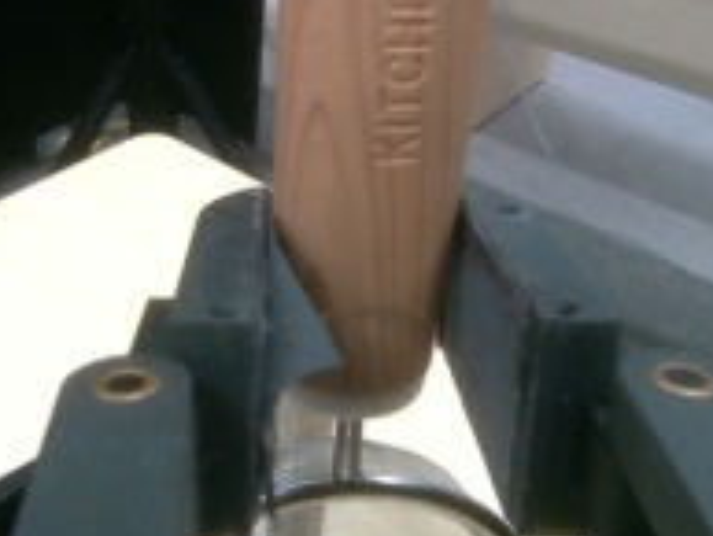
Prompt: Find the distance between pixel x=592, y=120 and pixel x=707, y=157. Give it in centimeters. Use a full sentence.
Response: From pixel x=592, y=120 to pixel x=707, y=157 it is 29.4 cm.

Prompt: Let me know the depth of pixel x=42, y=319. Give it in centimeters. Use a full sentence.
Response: The camera depth at pixel x=42, y=319 is 49.7 cm.

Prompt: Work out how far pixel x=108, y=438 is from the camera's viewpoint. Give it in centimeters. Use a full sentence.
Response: Judging by eye, pixel x=108, y=438 is 6.2 cm from the camera.

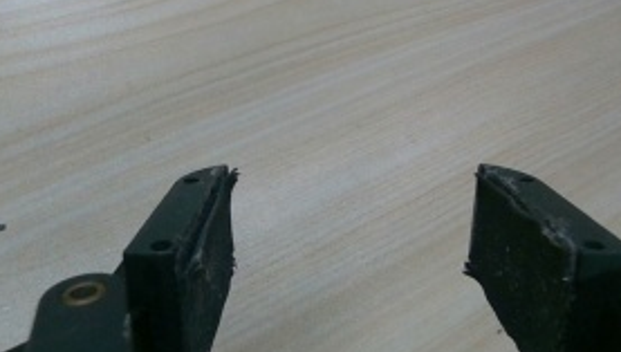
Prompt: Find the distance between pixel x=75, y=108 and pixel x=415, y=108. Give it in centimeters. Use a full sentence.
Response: From pixel x=75, y=108 to pixel x=415, y=108 it is 12.5 cm.

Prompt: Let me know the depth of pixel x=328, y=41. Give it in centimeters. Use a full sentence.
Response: The camera depth at pixel x=328, y=41 is 20.0 cm.

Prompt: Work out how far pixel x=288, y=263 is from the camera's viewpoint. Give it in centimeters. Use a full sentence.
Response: Judging by eye, pixel x=288, y=263 is 15.6 cm from the camera.

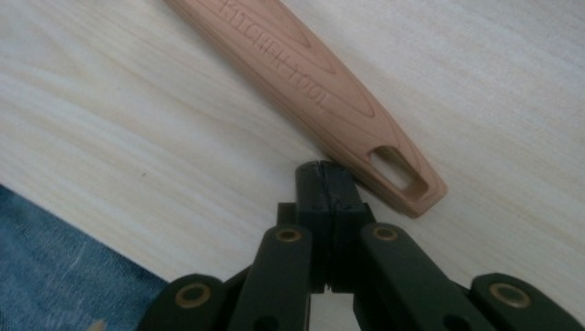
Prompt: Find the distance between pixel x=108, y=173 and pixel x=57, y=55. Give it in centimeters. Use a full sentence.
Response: From pixel x=108, y=173 to pixel x=57, y=55 it is 5.5 cm.

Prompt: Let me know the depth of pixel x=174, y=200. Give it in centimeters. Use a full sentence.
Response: The camera depth at pixel x=174, y=200 is 13.7 cm.

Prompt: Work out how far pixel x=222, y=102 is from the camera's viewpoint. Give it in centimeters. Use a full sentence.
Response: Judging by eye, pixel x=222, y=102 is 12.7 cm from the camera.

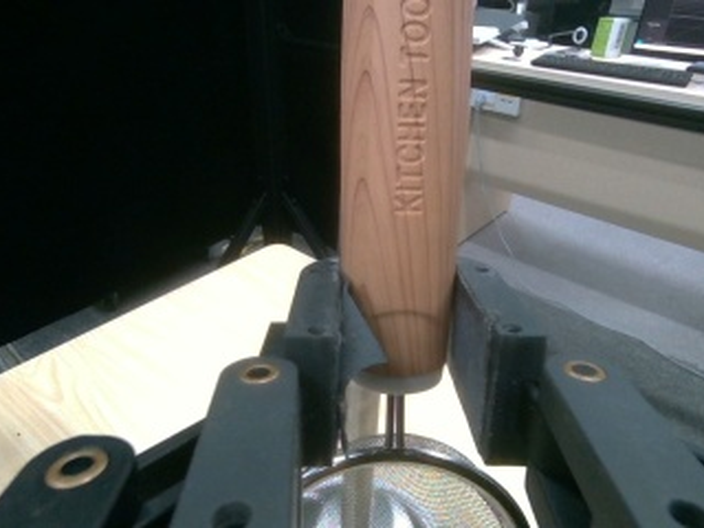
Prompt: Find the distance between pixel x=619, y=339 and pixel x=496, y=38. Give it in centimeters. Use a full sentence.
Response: From pixel x=619, y=339 to pixel x=496, y=38 it is 121.0 cm.

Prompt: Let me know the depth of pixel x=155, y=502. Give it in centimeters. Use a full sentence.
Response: The camera depth at pixel x=155, y=502 is 6.2 cm.

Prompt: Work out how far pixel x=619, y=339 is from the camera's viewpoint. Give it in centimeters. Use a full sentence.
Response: Judging by eye, pixel x=619, y=339 is 159.6 cm from the camera.

